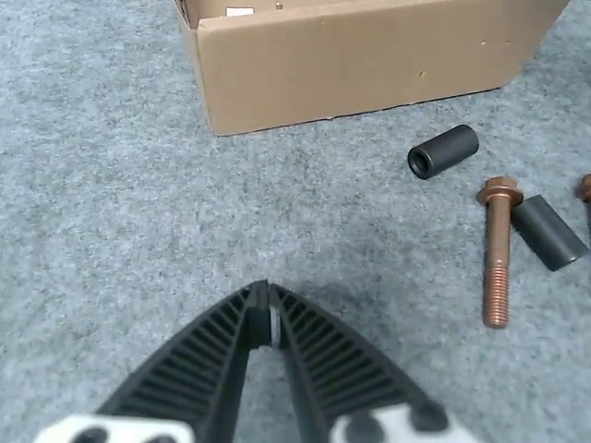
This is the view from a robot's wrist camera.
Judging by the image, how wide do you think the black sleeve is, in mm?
16
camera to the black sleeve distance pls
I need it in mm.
201
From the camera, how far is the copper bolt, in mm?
183
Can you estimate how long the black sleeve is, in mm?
36
